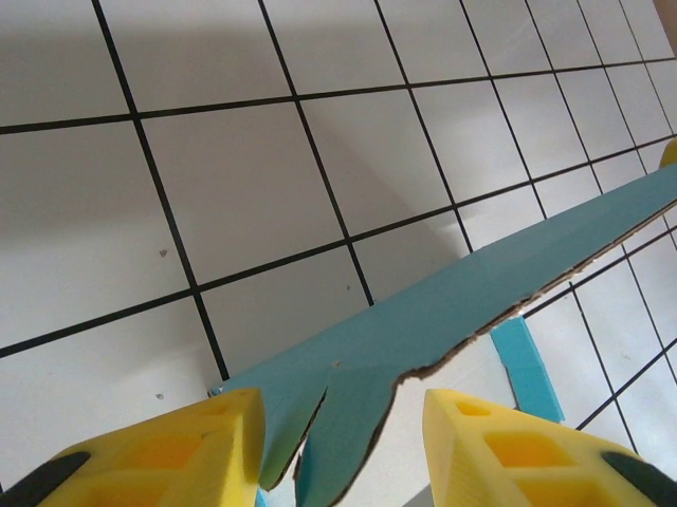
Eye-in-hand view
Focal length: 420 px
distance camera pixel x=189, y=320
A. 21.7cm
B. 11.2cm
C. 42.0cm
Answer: A
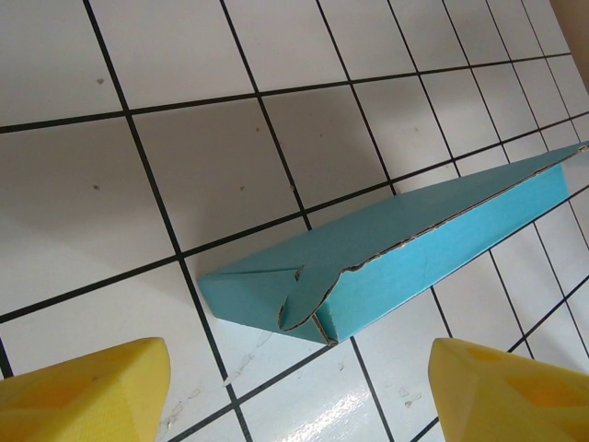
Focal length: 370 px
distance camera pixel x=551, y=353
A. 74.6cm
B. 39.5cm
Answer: B
